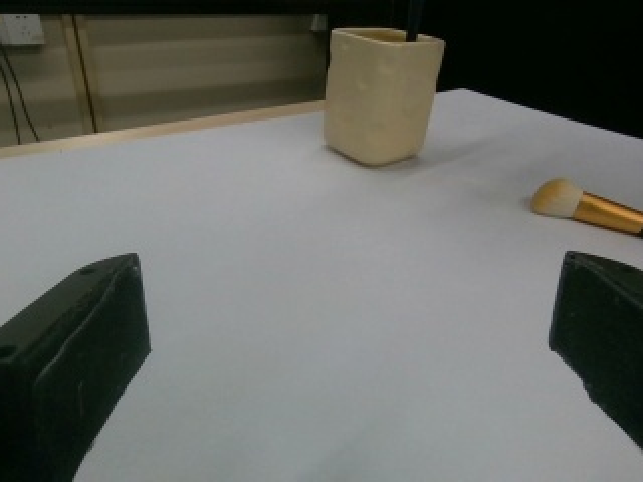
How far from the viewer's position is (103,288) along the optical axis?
76 millimetres

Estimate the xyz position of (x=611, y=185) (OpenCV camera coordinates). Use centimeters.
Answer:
(27.4, -5.2, 42.0)

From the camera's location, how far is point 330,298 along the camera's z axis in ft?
0.808

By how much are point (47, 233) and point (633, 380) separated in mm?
307

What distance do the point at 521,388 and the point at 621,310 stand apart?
14.6cm

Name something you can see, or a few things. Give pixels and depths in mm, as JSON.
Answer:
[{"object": "cream dimpled cup", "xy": [382, 93], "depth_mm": 367}]

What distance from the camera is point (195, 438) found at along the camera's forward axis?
0.169m

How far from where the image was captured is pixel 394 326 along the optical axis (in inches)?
9.14

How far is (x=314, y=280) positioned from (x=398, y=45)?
0.211 meters

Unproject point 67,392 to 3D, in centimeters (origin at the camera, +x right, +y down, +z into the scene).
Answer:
(-3.8, 2.3, 6.4)

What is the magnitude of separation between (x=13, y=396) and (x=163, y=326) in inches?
6.62

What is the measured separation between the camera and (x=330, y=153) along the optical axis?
43.2 centimetres

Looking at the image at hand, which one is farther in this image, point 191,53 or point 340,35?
point 191,53

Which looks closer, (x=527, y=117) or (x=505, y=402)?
(x=505, y=402)

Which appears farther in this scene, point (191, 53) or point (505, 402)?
point (191, 53)

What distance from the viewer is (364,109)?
1.244ft

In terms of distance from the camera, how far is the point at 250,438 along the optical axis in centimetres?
17.1

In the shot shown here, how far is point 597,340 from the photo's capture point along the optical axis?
8.3cm
